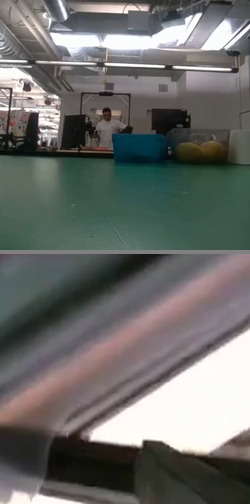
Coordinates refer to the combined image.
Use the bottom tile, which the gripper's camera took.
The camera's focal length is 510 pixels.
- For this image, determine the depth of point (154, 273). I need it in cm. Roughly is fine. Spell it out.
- Twenty-two centimetres
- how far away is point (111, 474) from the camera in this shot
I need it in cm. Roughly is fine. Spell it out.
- Eighteen centimetres
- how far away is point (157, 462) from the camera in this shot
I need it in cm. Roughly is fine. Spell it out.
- Nine centimetres
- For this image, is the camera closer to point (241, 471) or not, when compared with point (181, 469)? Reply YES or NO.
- NO
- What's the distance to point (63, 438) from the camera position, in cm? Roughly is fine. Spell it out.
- Nineteen centimetres
